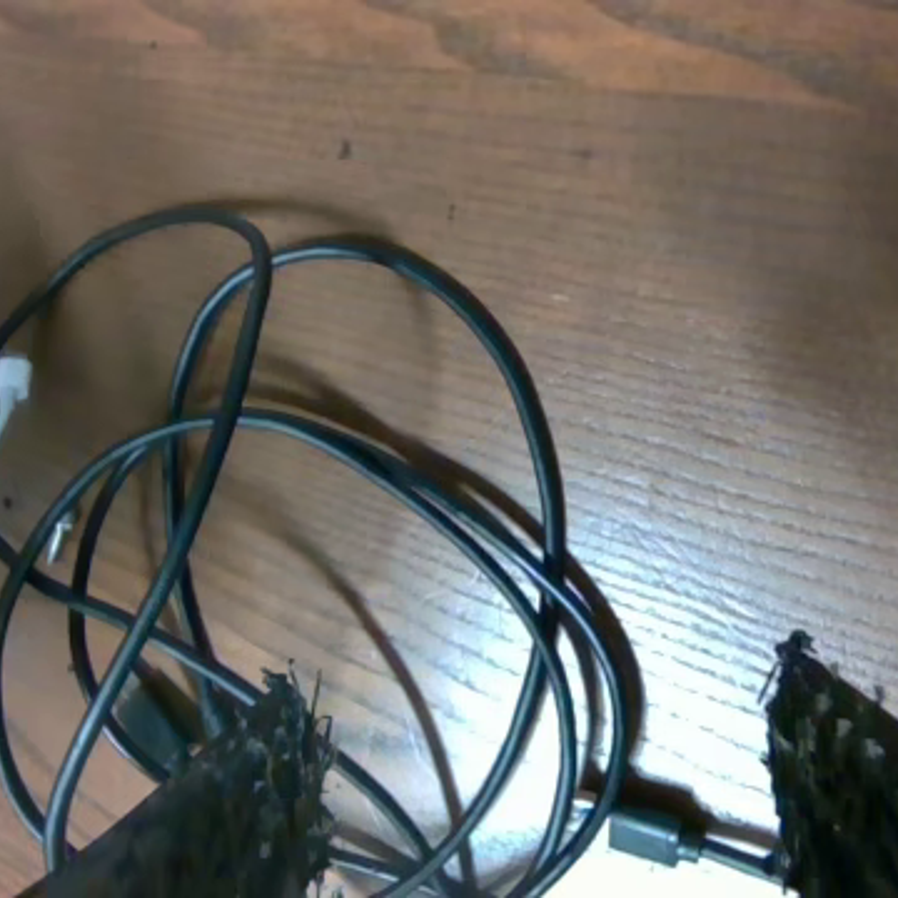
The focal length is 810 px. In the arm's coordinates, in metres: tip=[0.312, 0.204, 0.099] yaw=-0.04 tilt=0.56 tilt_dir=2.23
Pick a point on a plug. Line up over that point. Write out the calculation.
Plug: at (13, 370)
Spot straight below the gripper: (688, 584)
Error right in the picture ≈ -0.227 m
Error up in the picture ≈ 0.058 m
Picture right, in the arm's axes = (cos(yaw), sin(yaw)) = (cos(-0.04), sin(-0.04)) = (0.999, -0.040)
Picture up, in the arm's axes = (-sin(yaw), cos(yaw)) = (0.040, 0.999)
Move = error right × picture right + error up × picture up = -0.227 × (0.999, -0.040) + 0.058 × (0.040, 0.999) = (-0.224, 0.067) m
Goal = tip + move = (0.312, 0.204) + (-0.224, 0.067) = (0.088, 0.271) m
Length of the move = √((-0.224)² + 0.067²) = 0.234 m
Lined up to begin with (within 0.02 m)? 0.234 ≥ 0.02, so no
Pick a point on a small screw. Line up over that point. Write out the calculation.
Small screw: at (68, 520)
Spot straight below the gripper: (688, 584)
Error right in the picture ≈ -0.204 m
Error up in the picture ≈ 0.008 m
Picture right, in the arm's axes = (cos(yaw), sin(yaw)) = (cos(-0.04), sin(-0.04)) = (0.999, -0.040)
Picture up, in the arm's axes = (-sin(yaw), cos(yaw)) = (0.040, 0.999)
Move = error right × picture right + error up × picture up = -0.204 × (0.999, -0.040) + 0.008 × (0.040, 0.999) = (-0.203, 0.016) m
Goal = tip + move = (0.312, 0.204) + (-0.203, 0.016) = (0.109, 0.220) m
Length of the move = √((-0.203)² + 0.016²) = 0.204 m
Lined up to begin with (within 0.02 m)? 0.204 ≥ 0.02, so no
